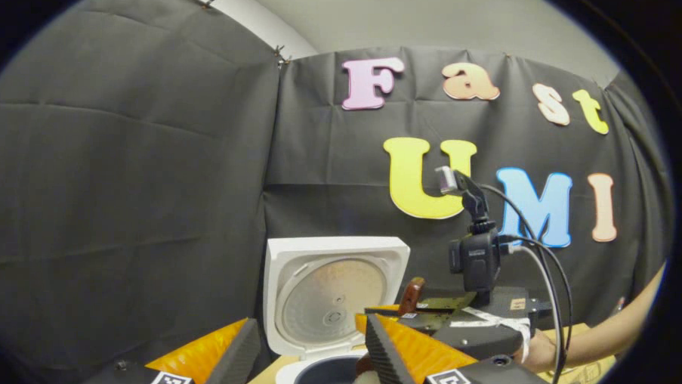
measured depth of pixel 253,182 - 94.8 cm.
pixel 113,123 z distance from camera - 40.3 cm.
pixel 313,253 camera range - 30.6 cm.
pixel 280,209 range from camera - 99.3 cm.
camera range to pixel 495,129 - 79.5 cm.
